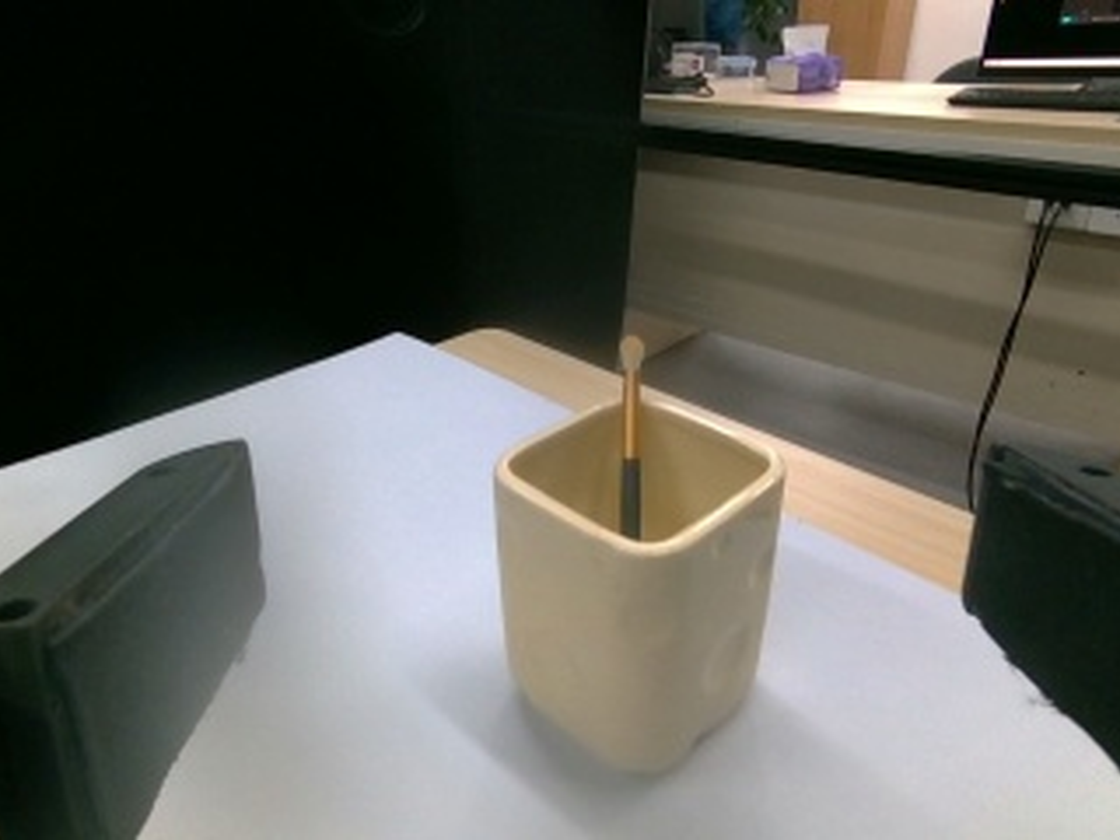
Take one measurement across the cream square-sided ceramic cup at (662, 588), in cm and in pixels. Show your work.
True span ~ 9.6 cm
Edge pixels: (502, 588), (768, 588)
Apparent span = 768 - 502 = 266 px
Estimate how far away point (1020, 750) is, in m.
0.286
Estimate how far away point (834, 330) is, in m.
1.529
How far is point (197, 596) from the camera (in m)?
0.071
